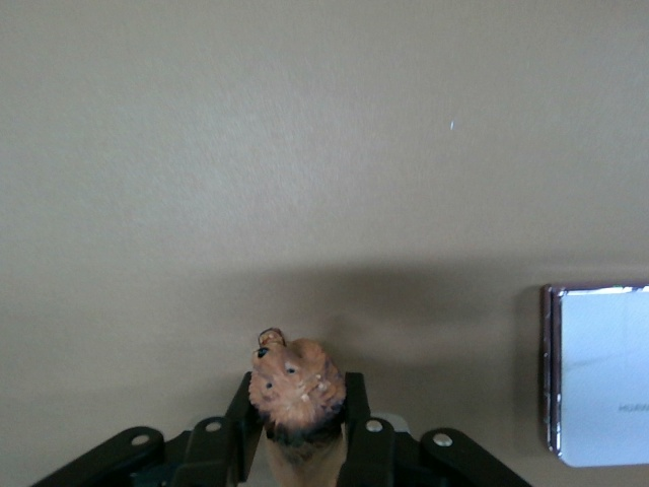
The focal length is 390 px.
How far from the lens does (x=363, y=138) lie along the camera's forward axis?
19.0 centimetres

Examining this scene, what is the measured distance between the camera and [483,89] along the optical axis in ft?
0.619

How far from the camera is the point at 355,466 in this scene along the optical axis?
0.301 feet

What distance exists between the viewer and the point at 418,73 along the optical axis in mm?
188

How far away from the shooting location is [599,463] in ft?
0.614

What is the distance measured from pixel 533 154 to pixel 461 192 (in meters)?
0.040

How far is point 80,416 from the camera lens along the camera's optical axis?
20.1 centimetres

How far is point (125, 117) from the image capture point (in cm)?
18.9

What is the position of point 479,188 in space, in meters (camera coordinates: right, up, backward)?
(0.074, 0.029, -0.192)

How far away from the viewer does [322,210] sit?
0.193 meters

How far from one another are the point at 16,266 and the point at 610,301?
288 millimetres

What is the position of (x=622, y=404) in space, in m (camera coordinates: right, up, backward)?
(0.140, -0.074, -0.185)

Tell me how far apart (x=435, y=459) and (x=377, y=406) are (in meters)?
0.102

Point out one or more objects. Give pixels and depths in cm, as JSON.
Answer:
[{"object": "lion statue", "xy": [294, 373], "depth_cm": 13.7}, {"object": "phone", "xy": [603, 376], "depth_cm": 18.4}]

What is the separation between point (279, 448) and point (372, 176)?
0.411 ft
